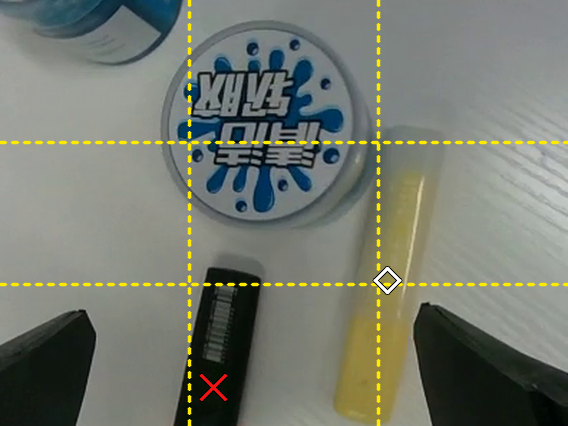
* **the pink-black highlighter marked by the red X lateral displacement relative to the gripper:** 0.019 metres to the left.
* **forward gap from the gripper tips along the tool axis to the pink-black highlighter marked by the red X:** 0.027 metres.
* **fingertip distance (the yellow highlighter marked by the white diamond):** 0.085 metres.
